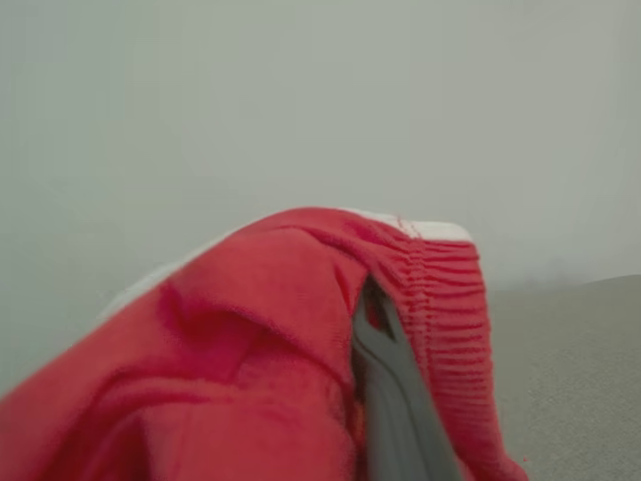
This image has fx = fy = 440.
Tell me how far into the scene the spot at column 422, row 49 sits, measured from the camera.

About 48.7 cm from the camera.

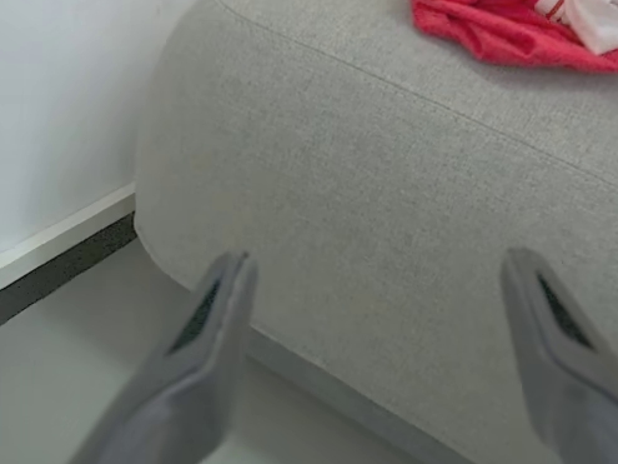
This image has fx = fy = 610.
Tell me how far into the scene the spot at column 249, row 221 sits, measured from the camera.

About 43.5 cm from the camera.

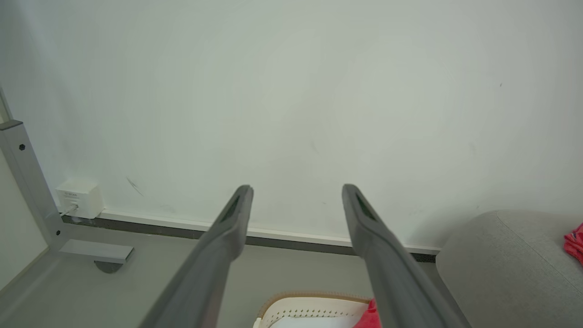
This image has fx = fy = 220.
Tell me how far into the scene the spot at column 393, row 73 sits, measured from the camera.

About 49.2 cm from the camera.

